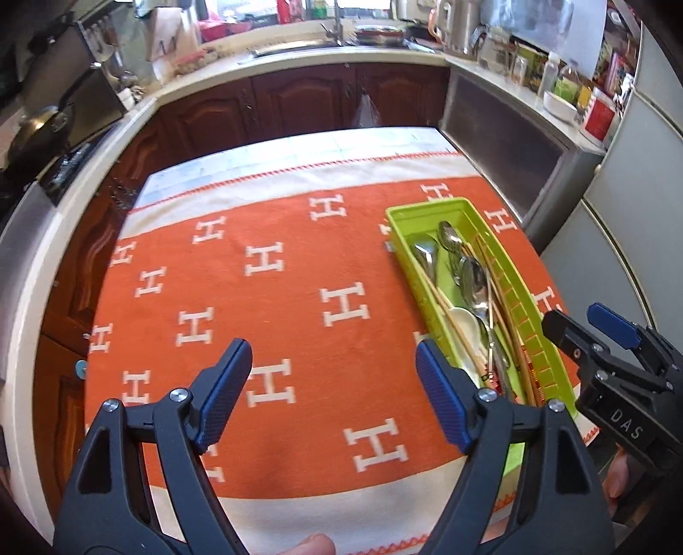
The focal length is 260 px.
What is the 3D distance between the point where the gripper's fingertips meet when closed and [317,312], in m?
0.14

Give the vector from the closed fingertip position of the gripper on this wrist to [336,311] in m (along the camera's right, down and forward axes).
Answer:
(0.002, 0.009, 0.142)

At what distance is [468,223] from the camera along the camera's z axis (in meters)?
0.30

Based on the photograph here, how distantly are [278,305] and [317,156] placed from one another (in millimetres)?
290

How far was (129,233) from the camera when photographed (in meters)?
0.36

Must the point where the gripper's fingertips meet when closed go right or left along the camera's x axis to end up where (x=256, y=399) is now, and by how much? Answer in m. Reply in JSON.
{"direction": "left", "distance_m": 0.074}

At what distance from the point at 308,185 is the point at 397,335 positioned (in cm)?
25.7

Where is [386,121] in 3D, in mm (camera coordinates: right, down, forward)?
(209, -595, 927)

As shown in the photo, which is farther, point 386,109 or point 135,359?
point 386,109

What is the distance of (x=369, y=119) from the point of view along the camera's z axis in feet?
2.88

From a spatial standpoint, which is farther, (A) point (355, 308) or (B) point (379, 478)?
(A) point (355, 308)

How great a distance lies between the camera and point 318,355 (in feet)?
0.81

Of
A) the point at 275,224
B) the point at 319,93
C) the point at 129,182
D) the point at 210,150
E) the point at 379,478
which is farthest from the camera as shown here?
the point at 210,150

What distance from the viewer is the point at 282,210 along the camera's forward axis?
359 millimetres

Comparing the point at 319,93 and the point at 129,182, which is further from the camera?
the point at 319,93

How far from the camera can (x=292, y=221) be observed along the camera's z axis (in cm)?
34.7

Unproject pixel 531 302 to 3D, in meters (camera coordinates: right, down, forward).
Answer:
(0.205, 0.034, 0.215)

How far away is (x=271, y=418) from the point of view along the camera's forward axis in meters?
0.21

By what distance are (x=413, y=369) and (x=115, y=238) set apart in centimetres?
66.4

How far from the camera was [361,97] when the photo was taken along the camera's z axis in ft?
2.70

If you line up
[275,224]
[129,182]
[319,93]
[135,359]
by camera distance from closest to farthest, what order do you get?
[135,359]
[275,224]
[129,182]
[319,93]

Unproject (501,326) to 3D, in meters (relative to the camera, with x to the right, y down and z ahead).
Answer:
(0.185, 0.064, 0.243)

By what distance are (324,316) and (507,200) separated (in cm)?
73.2

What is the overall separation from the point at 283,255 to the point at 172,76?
3.756ft

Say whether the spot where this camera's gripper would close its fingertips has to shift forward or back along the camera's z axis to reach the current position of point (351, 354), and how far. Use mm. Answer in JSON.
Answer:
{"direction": "forward", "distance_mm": 116}

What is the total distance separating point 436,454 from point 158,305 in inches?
13.98

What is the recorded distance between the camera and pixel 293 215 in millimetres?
352
